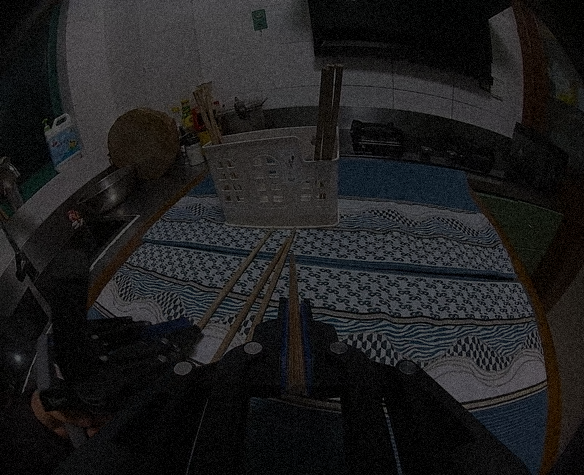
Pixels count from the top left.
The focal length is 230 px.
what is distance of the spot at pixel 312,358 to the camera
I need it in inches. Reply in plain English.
3.1 inches or so.
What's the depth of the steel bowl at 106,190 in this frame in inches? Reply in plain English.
That's 21.2 inches.
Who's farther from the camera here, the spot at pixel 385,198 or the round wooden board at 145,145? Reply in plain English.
The round wooden board at 145,145.
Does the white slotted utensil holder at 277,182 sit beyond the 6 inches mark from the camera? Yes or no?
yes
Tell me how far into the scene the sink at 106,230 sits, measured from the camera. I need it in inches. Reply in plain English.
Estimated at 19.3 inches.
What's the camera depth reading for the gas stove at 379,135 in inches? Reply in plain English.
Somewhere near 28.3 inches.
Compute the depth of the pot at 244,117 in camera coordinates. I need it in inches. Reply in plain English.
I'd estimate 29.7 inches.
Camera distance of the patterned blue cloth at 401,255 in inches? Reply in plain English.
Somewhere near 10.8 inches.
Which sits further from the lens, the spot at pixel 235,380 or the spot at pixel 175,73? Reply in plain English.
The spot at pixel 175,73, by depth.
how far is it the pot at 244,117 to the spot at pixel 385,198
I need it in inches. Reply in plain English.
25.9 inches or so.
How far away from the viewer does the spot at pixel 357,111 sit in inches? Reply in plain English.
It's 35.3 inches away.
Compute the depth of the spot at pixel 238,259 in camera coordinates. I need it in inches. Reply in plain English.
Depth: 12.4 inches.
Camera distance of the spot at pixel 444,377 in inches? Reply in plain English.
6.0 inches from the camera.
